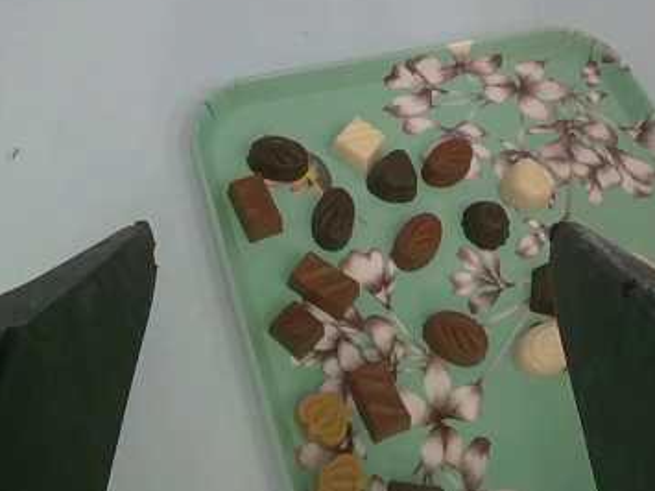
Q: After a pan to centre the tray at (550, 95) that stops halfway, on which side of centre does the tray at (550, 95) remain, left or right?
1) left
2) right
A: 2) right
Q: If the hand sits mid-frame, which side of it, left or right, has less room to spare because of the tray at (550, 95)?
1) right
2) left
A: 1) right
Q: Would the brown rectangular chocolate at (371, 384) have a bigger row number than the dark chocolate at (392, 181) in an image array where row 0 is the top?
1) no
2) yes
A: 2) yes
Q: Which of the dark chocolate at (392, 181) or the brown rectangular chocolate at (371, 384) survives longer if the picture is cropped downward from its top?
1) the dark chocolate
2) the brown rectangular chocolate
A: 2) the brown rectangular chocolate
